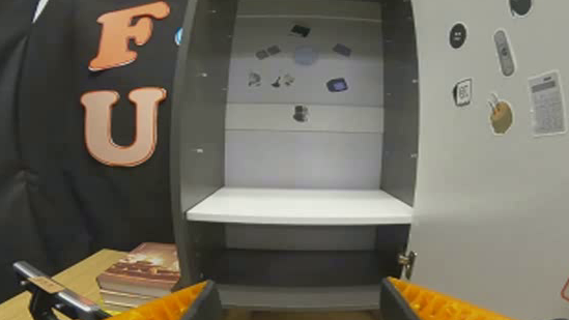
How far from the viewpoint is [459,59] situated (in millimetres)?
351

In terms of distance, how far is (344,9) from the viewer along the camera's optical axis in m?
0.831

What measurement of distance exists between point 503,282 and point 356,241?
70.3 centimetres

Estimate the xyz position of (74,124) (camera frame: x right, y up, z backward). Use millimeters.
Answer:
(-754, 141, -1000)

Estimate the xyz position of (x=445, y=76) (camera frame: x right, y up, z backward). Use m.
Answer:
(0.218, 0.130, -0.397)

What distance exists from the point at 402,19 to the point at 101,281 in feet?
3.217

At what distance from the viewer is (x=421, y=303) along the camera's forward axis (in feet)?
0.370

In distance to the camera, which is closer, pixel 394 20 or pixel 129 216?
pixel 394 20

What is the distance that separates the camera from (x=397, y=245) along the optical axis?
636 millimetres

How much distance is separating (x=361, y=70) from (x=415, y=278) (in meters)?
0.601

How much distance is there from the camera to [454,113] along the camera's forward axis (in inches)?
14.80

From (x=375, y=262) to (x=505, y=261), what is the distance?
0.610 m

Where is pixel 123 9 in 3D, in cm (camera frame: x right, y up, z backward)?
(-58.6, 61.2, -97.3)

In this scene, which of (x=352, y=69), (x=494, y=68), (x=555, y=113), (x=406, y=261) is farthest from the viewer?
(x=352, y=69)

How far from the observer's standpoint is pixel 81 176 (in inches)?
40.16

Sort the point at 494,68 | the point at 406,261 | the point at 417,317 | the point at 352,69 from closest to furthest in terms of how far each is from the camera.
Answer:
the point at 417,317 → the point at 494,68 → the point at 406,261 → the point at 352,69

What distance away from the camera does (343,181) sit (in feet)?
2.756

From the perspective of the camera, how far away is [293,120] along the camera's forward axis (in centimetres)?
83.5

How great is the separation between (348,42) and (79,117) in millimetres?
937

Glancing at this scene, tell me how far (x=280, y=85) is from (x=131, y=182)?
0.616 m

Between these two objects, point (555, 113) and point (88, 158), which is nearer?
point (555, 113)

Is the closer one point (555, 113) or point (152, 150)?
point (555, 113)

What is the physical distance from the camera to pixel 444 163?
1.336 ft
